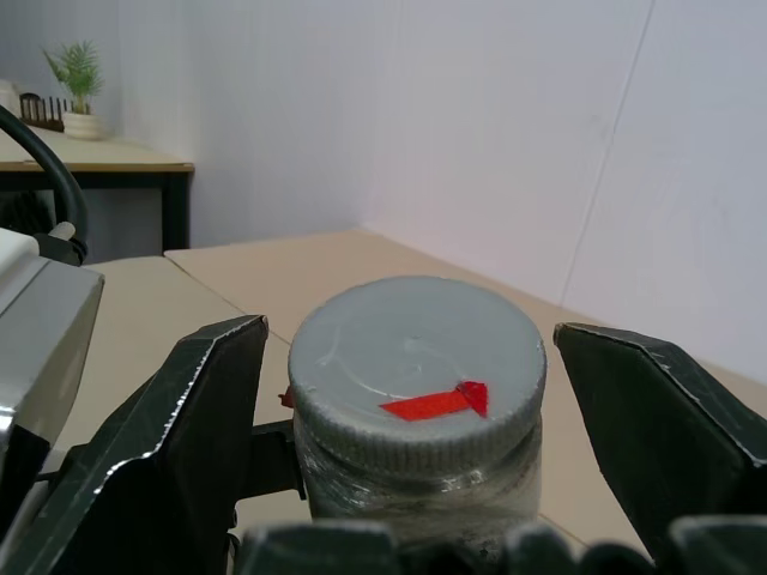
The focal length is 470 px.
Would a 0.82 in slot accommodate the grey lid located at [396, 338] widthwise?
No

